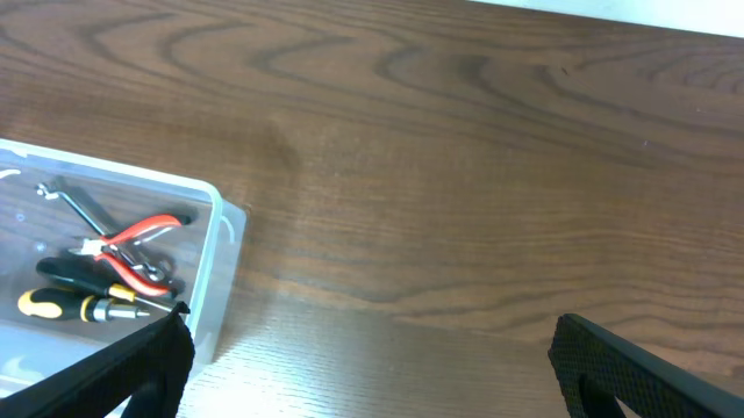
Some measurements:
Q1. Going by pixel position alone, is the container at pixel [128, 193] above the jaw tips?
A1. Yes

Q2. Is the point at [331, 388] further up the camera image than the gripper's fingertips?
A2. No

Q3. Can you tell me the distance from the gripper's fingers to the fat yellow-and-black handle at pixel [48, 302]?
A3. 40.6 cm

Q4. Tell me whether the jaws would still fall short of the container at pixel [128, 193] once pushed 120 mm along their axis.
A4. Yes

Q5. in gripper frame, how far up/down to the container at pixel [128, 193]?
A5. Down: 7.9 cm

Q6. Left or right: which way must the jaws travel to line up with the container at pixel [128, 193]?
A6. Left

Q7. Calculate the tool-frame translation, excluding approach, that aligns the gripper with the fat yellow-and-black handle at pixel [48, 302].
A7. Left: 30.7 cm / down: 15.9 cm

